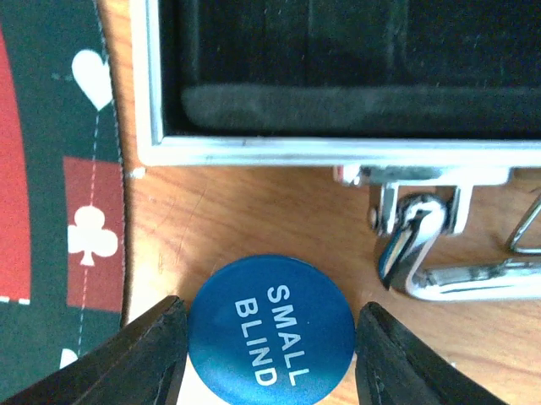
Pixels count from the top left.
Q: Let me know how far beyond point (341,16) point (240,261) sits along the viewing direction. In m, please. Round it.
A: Looks like 0.02m.
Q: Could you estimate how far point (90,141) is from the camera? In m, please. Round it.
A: Its depth is about 0.09m.
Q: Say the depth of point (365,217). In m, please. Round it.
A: Roughly 0.09m.
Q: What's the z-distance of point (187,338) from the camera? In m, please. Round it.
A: 0.09m from the camera.
